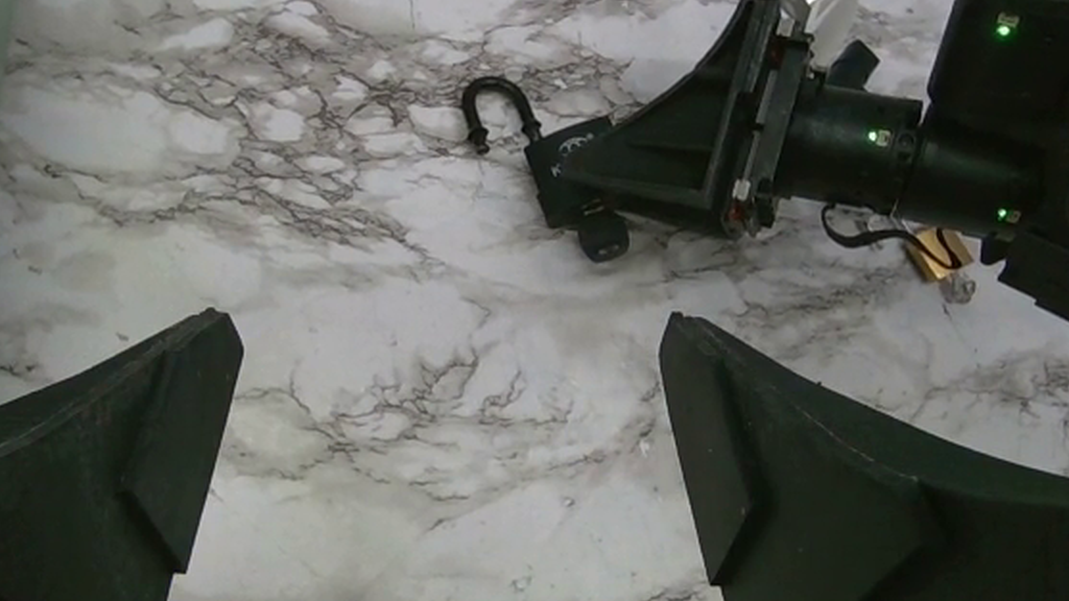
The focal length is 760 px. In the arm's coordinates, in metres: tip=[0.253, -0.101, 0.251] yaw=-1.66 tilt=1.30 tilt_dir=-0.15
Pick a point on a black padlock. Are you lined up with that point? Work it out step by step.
Black padlock: pixel (572, 206)
Spot straight below the gripper: (356, 475)
Offset right in the picture ~ 0.105 m
Offset up in the picture ~ 0.141 m
Picture right, in the arm's axes = (cos(yaw), sin(yaw)) = (cos(-1.66), sin(-1.66)) = (-0.089, -0.996)
Picture up, in the arm's axes = (-sin(yaw), cos(yaw)) = (0.996, -0.089)
Move = offset right * picture right + offset up * picture up = 0.105 * (-0.089, -0.996) + 0.141 * (0.996, -0.089) = (0.131, -0.117) m
New position = tip + move = (0.253, -0.101) + (0.131, -0.117) = (0.384, -0.218) m
Distance to move = sqrt(0.131**2 + (-0.117)**2) = 0.176 m
Lined up (within 0.02 m)? 0.176 >= 0.02, so no
